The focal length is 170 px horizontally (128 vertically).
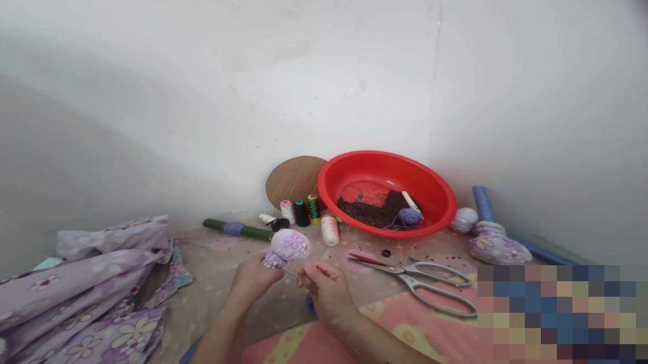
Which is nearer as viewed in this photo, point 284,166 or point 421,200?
point 284,166

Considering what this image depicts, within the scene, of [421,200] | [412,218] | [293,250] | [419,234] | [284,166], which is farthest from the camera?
[421,200]

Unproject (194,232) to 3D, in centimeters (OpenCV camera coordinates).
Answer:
(-44.0, 22.8, 55.9)

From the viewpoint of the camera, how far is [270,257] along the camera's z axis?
1.052 ft

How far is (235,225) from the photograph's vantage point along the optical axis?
53.9cm

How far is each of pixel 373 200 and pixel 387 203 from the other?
0.161ft

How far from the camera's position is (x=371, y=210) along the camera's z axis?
0.598m

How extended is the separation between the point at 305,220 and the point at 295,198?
10.6cm

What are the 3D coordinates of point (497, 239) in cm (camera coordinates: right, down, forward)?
(35.5, 15.8, 40.1)

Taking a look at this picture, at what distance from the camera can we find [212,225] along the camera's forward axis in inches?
22.46

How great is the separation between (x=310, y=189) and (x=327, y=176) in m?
0.125

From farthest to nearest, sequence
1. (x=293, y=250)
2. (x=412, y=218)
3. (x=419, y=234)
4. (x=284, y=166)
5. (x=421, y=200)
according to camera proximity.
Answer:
(x=421, y=200)
(x=284, y=166)
(x=412, y=218)
(x=419, y=234)
(x=293, y=250)

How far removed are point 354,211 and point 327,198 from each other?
0.509 ft

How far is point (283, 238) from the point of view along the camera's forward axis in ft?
1.046

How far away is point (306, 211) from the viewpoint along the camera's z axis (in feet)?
1.933

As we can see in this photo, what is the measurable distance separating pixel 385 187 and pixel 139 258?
73.3 cm

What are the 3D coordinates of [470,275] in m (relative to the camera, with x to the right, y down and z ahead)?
(0.286, 0.243, 0.382)

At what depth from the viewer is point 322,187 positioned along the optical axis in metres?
0.504

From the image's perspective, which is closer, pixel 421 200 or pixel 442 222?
pixel 442 222

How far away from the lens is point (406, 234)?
1.435 ft

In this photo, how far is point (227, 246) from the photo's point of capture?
501mm

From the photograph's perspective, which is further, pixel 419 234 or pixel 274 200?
pixel 274 200

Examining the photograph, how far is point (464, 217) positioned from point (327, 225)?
0.362 meters
